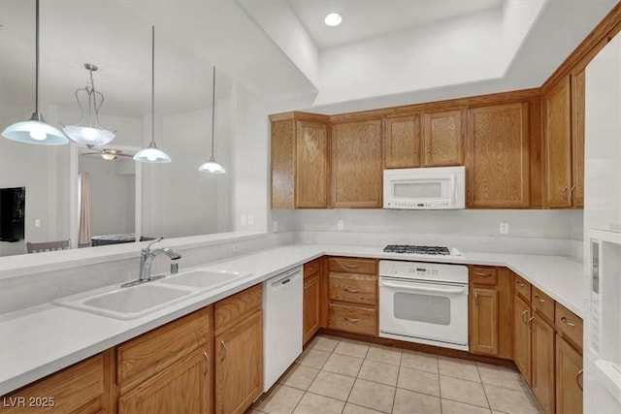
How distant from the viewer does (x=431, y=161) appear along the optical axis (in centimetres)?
281

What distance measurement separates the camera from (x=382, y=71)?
269cm

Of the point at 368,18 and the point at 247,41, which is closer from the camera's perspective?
the point at 247,41

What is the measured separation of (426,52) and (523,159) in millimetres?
1313

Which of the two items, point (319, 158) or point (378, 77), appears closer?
point (378, 77)

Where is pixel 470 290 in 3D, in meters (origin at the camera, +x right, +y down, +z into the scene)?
(1.38, 0.72, 2.42)

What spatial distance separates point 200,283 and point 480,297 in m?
2.28

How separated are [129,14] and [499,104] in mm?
3309

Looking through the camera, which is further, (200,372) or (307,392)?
(307,392)

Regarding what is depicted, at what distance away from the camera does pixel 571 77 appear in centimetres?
194

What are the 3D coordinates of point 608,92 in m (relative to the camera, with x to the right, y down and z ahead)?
(0.89, -0.34, 0.84)

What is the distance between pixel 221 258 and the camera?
7.98ft

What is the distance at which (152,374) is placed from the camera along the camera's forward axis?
3.73 feet

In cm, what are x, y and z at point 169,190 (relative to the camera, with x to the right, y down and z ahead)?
(-234, -27, 462)

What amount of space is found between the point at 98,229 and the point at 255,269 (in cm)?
793

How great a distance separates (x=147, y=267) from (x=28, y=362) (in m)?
0.90

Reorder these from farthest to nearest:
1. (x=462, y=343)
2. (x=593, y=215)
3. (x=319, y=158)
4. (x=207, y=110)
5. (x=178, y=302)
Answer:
(x=207, y=110) → (x=319, y=158) → (x=462, y=343) → (x=178, y=302) → (x=593, y=215)

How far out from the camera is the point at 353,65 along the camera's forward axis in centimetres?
280

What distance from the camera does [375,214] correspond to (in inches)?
130

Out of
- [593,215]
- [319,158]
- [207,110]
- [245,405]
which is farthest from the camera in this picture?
[207,110]

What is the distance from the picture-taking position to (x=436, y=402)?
76.9 inches

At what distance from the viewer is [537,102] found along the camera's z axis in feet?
8.20

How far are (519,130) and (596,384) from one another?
2.32 meters
